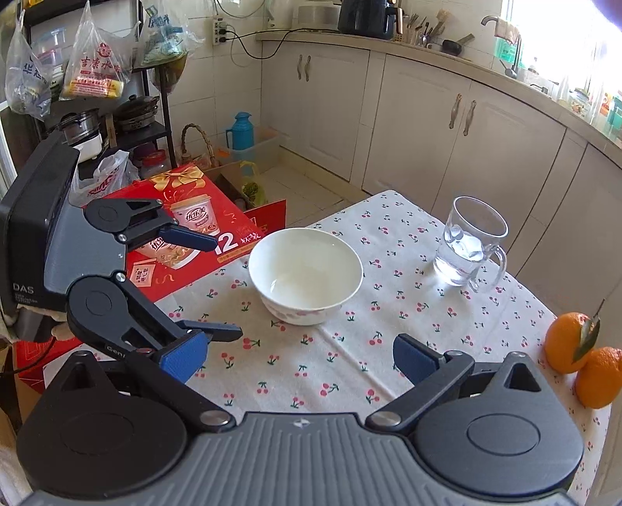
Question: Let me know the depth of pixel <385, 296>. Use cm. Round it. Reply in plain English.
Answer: Roughly 33 cm from the viewpoint.

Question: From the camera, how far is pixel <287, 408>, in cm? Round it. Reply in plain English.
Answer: Close to 23 cm.

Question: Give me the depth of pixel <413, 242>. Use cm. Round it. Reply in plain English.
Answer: Somewhere near 40 cm.

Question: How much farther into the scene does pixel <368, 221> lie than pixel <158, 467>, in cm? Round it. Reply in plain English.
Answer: Approximately 39 cm.

